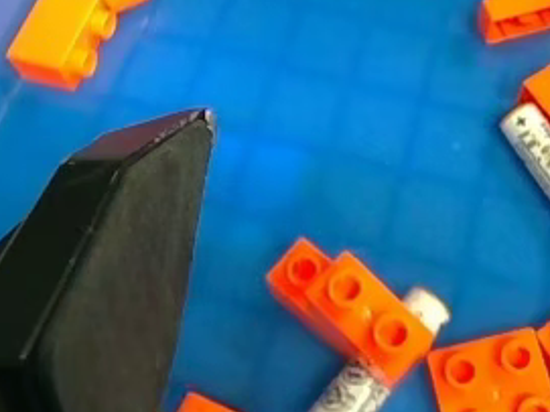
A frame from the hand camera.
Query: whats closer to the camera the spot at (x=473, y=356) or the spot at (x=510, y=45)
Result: spot at (x=473, y=356)
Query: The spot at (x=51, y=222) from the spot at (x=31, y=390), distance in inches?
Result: 0.6
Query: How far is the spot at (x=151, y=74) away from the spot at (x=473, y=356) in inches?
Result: 5.3
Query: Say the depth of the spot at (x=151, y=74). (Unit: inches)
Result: 10.4
